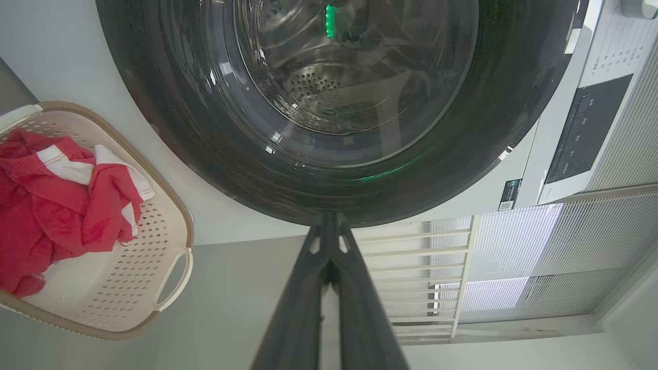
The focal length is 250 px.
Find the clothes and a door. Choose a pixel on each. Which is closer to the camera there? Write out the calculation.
Clothes: pixel (46, 205), depth ≈ 28.8 cm
Door: pixel (329, 195), depth ≈ 37.4 cm
Depths: 28.8 < 37.4
Closer: clothes
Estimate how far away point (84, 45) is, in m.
0.30
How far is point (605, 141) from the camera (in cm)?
33.6
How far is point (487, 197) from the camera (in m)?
0.40
